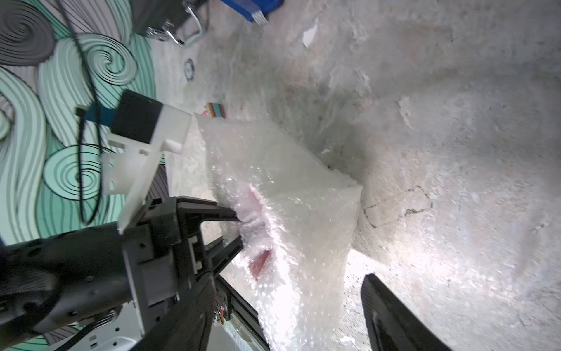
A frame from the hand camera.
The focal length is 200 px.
<question>How far sideways, vertically and forward or back is the tiny striped toy at pixel <215, 110> from the tool tip? Reply in plain English.</question>
<answer>To touch the tiny striped toy at pixel <215, 110>, the robot must shift its gripper 0.118 m left, 0.029 m up and 0.276 m forward.</answer>
